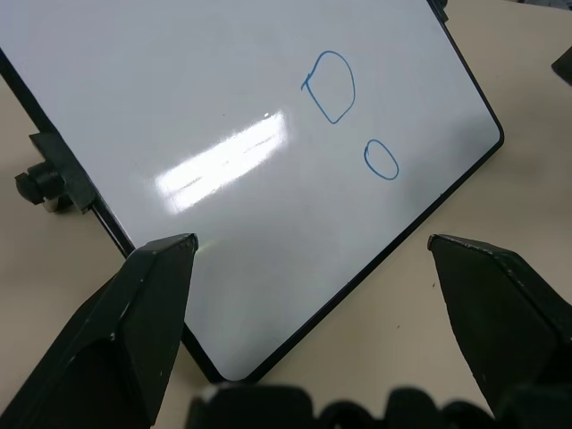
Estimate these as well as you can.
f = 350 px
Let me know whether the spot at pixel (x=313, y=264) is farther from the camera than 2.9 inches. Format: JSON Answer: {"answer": true}
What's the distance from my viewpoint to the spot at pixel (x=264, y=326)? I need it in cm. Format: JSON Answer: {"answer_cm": 16.3}
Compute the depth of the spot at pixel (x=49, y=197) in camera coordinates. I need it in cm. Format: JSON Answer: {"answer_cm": 13.4}
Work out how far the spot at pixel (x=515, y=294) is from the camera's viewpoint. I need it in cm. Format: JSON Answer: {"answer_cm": 6.8}
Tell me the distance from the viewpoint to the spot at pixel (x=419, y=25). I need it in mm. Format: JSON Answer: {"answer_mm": 260}
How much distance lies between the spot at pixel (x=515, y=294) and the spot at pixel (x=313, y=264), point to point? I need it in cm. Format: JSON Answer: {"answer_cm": 11.8}
